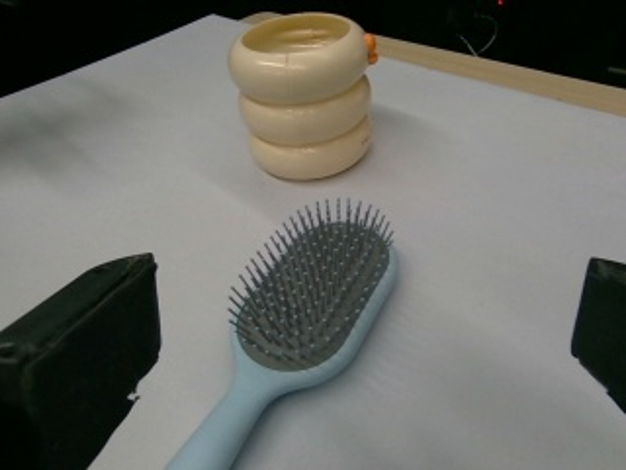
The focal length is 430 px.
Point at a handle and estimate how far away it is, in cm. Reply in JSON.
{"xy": [212, 447], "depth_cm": 18.3}
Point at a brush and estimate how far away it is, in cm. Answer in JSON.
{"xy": [310, 296], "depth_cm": 22.8}
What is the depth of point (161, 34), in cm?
71.6
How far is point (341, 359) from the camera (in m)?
0.21
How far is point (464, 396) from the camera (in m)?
0.20
